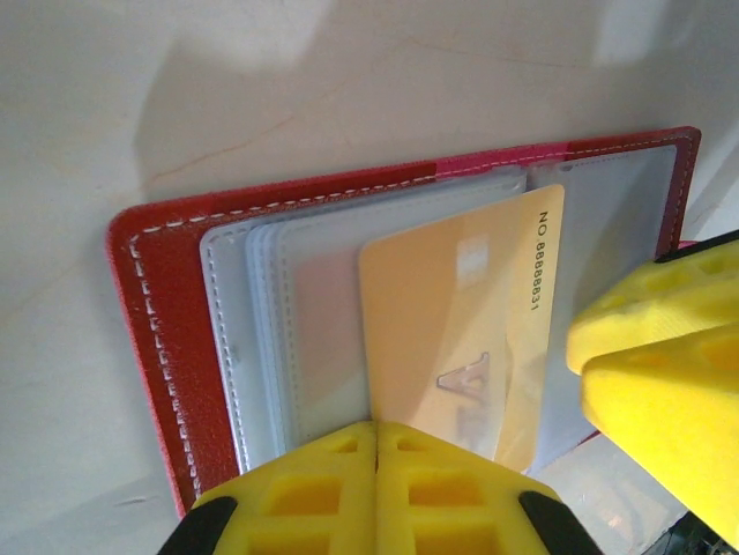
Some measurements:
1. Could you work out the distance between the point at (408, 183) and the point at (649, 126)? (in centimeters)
9.1 cm.
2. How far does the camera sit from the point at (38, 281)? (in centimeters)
6.0 cm.
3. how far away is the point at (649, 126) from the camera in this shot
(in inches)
5.1 in.
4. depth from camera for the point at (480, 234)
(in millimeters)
90 mm.
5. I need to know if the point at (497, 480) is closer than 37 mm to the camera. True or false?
False.
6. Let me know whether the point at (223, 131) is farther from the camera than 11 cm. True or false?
False.
